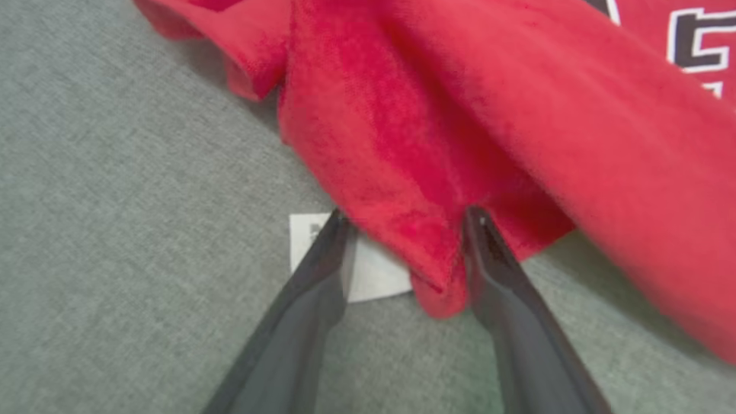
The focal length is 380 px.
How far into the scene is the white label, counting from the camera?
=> The z-distance from the camera to the white label is 98 millimetres.
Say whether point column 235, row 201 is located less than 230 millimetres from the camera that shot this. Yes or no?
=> yes
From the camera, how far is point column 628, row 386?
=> The camera is separated from point column 628, row 386 by 87 millimetres.
